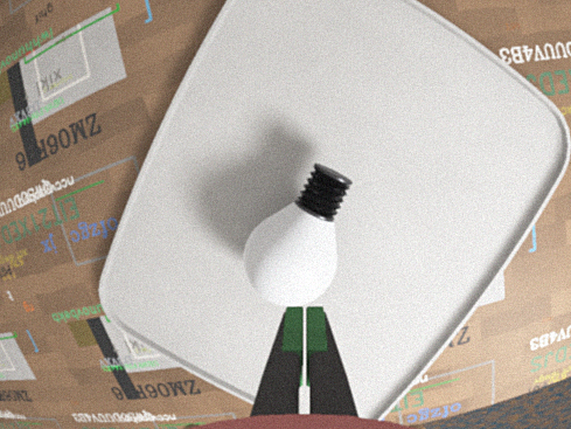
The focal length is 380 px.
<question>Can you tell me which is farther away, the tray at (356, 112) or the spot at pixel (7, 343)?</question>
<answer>The spot at pixel (7, 343)</answer>
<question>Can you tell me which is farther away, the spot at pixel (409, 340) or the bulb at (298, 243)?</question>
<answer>The spot at pixel (409, 340)</answer>
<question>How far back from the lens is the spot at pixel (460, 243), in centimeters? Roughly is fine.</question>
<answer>25 cm</answer>
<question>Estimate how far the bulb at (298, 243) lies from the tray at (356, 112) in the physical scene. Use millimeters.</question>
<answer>94 mm</answer>
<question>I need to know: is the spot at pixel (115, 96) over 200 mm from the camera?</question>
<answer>Yes</answer>
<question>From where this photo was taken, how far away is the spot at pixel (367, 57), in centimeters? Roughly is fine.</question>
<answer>23 cm</answer>
